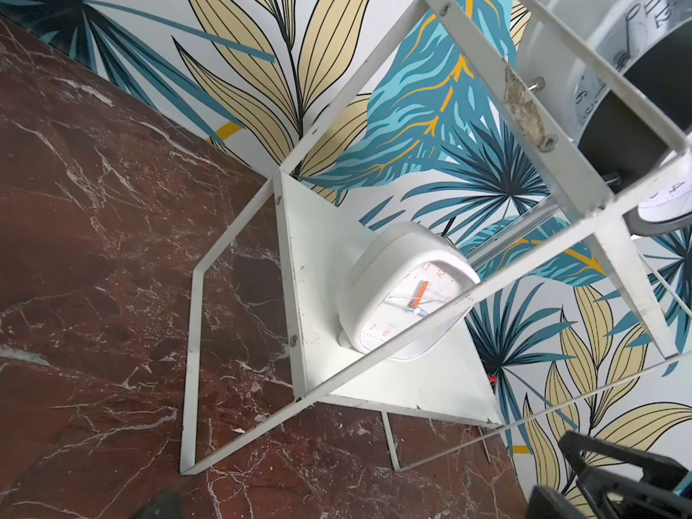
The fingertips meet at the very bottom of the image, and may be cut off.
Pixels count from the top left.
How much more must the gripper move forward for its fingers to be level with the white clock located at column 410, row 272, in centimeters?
About 14.7 cm.
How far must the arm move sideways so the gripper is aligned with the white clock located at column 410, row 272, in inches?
Right by 1.4 in.
